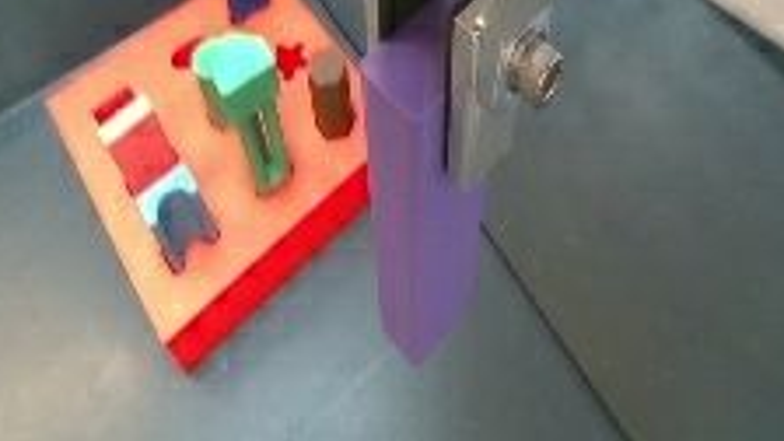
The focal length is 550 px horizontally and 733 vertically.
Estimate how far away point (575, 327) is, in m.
0.435
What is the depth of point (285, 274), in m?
0.463
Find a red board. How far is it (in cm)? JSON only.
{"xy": [264, 239], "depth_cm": 42.9}
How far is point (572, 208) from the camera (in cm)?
43.3
